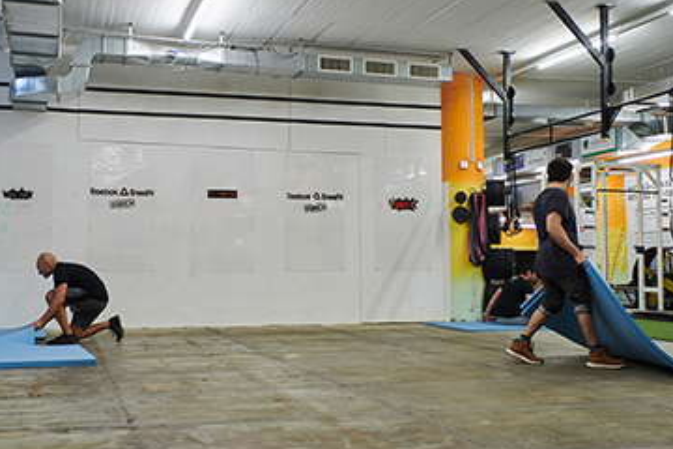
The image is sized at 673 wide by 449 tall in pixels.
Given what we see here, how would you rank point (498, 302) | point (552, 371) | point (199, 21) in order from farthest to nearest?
point (498, 302) > point (199, 21) > point (552, 371)

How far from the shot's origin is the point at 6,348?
5.00 metres

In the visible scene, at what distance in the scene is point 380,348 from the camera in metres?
6.53

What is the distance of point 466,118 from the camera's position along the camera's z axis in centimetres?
1034

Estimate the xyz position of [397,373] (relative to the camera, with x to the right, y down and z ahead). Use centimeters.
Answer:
(43, 108, 497)

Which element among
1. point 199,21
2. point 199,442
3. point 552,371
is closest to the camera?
point 199,442

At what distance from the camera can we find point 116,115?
844 centimetres

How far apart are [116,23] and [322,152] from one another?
3.27 meters

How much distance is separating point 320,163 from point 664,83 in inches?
189

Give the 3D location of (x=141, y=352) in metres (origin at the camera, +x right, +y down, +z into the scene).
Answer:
(-1.79, 1.17, 5.97)

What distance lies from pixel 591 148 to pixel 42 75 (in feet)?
35.2

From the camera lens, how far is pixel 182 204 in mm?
8677

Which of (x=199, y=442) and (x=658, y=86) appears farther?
(x=658, y=86)

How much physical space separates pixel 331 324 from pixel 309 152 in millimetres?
2413

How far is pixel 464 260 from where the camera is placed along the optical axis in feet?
33.2

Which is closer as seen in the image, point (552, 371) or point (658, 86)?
point (552, 371)

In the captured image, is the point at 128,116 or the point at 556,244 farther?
the point at 128,116

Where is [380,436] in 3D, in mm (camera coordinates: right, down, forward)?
(192, 960, 3070)

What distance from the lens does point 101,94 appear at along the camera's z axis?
838cm

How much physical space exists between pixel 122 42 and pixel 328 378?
4.95 m

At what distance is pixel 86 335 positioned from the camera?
657 cm

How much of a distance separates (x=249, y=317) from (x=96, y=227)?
2343 mm

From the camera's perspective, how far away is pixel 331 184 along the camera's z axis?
951cm
